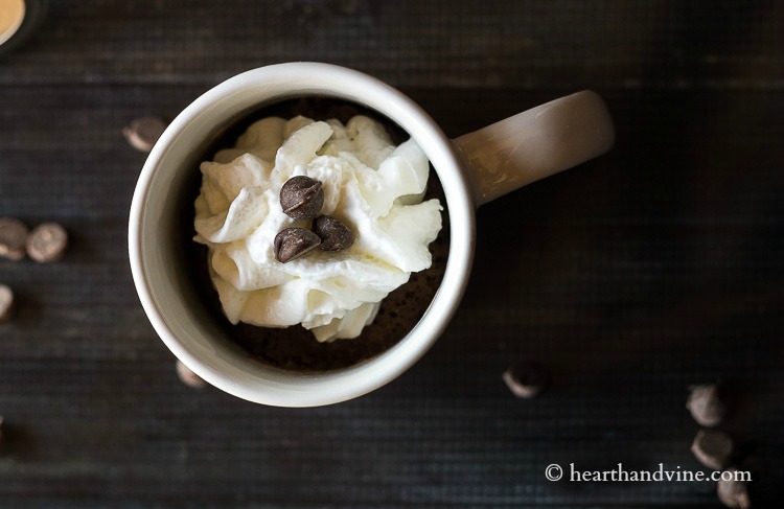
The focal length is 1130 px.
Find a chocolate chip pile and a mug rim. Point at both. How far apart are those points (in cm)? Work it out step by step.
Chocolate chip pile: at (307, 209), depth ~ 27.8 cm
Mug rim: at (364, 369), depth ~ 28.5 cm
Offset across the image ~ 4.2 cm
Depth offset = 28.5 - 27.8 = 0.7 cm
Total distance = sqrt(offset across the image**2 + depth offset**2) = sqrt(4.2**2 + 0.7**2) = 4.3 cm
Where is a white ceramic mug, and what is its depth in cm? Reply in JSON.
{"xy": [455, 171], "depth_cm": 27.1}
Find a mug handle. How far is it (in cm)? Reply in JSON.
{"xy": [535, 144], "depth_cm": 28.2}
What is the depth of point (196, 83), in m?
0.35
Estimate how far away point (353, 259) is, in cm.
28.8
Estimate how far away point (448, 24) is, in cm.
34.8
